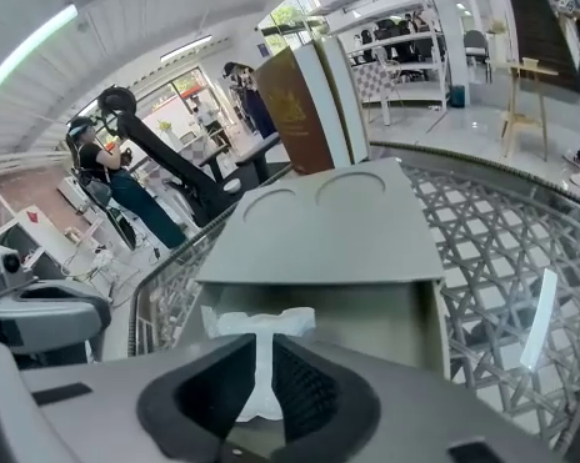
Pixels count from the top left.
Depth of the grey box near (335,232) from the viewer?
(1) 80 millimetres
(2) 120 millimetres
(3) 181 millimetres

3

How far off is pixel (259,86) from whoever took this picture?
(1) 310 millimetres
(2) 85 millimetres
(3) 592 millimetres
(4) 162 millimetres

1

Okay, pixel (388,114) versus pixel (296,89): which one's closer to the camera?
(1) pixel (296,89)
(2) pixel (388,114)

1

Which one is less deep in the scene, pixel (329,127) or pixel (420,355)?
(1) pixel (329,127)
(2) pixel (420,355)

2

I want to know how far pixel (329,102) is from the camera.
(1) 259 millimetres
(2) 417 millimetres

1

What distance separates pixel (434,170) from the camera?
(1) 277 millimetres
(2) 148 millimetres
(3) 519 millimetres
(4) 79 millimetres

1

